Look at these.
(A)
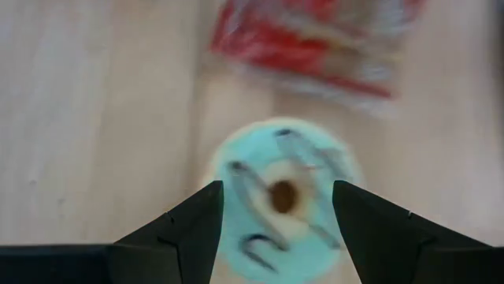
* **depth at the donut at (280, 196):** 12.2 centimeters
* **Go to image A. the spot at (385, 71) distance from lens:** 17.1 centimeters
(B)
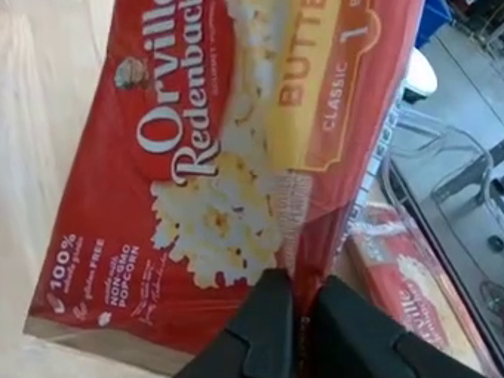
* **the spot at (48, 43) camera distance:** 34.0 centimeters
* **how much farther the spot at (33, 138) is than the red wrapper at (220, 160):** 15.9 centimeters
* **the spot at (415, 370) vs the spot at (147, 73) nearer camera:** the spot at (415, 370)
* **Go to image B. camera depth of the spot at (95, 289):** 12.9 centimeters
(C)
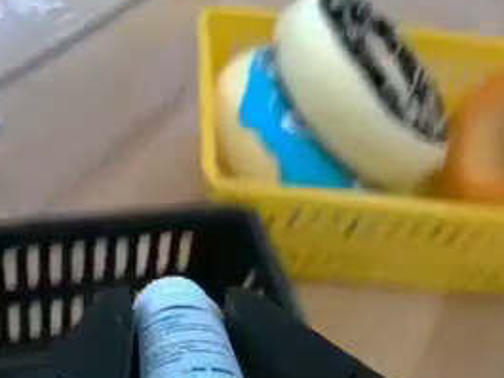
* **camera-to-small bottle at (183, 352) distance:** 8.3 centimeters
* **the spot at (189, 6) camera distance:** 37.3 centimeters
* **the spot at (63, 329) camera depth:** 19.7 centimeters
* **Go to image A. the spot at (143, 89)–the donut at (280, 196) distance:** 9.3 centimeters
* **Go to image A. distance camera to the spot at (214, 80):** 14.7 centimeters
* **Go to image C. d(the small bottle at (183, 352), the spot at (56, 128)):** 21.2 centimeters
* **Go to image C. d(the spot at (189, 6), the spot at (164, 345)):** 31.7 centimeters
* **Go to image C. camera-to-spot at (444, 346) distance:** 24.4 centimeters
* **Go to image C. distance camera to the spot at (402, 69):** 25.4 centimeters
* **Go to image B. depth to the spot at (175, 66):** 13.3 centimeters
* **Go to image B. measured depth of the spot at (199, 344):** 11.8 centimeters
